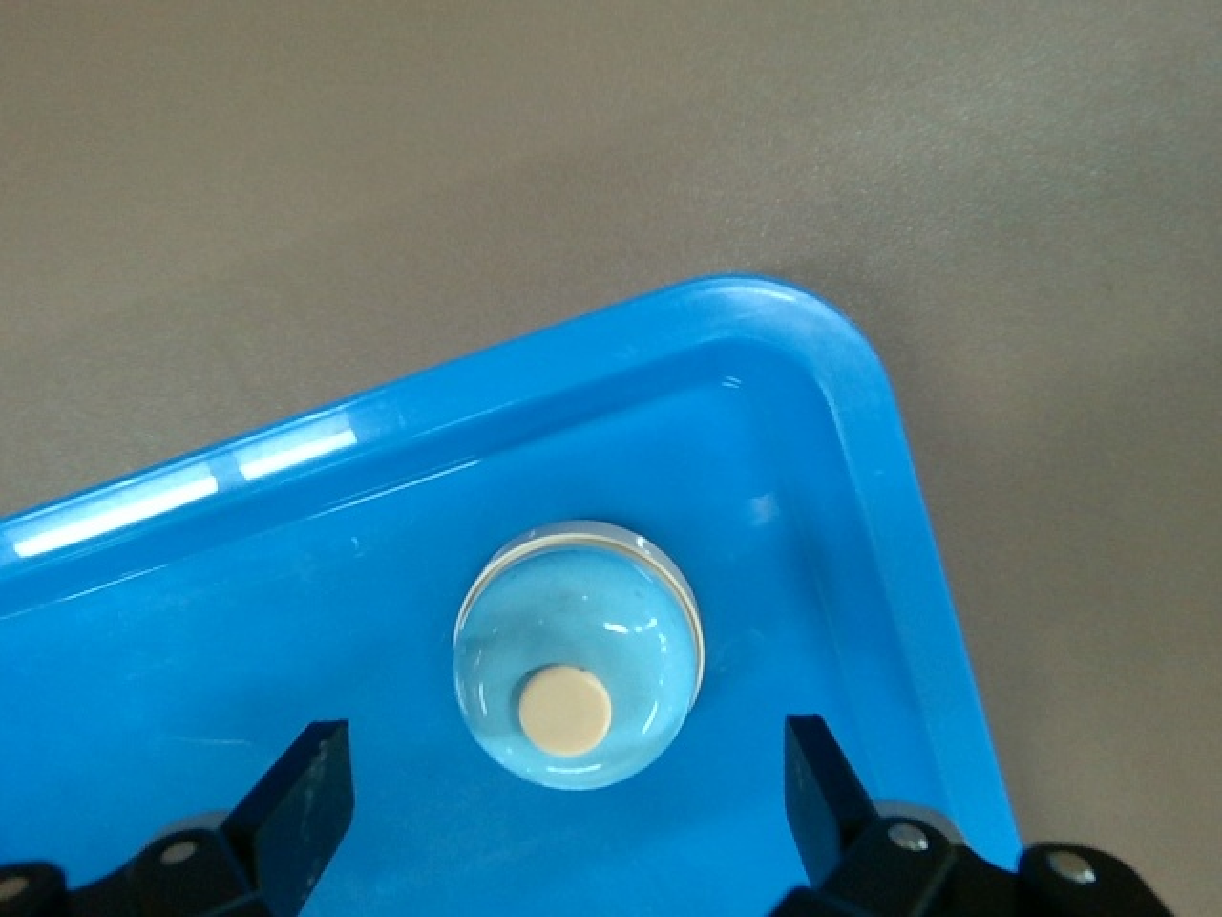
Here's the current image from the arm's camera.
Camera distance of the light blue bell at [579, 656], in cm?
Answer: around 16.1 cm
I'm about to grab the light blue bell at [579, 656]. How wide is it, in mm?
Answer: around 60 mm
